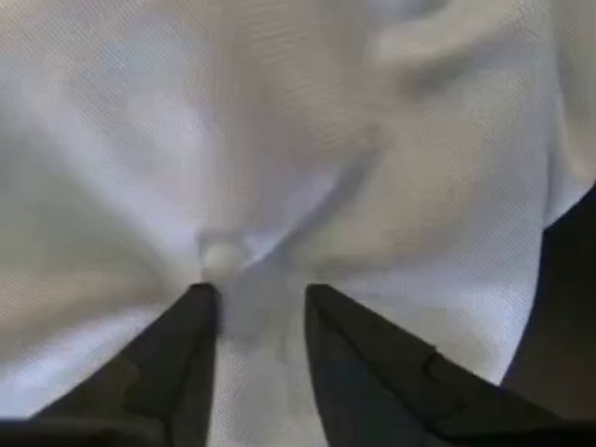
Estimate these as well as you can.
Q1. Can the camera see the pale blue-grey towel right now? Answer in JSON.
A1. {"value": true}

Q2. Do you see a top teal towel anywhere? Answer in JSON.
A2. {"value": false}

